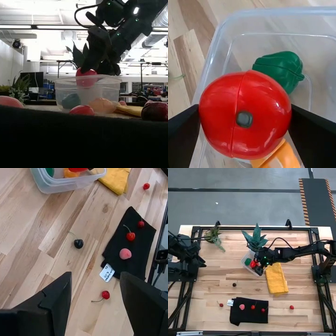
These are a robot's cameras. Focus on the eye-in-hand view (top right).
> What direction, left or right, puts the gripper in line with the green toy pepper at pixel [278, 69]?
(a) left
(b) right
b
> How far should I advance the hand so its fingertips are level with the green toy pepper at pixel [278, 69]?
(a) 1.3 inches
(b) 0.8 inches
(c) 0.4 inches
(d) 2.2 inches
d
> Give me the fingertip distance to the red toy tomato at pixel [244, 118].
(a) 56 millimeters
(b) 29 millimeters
b
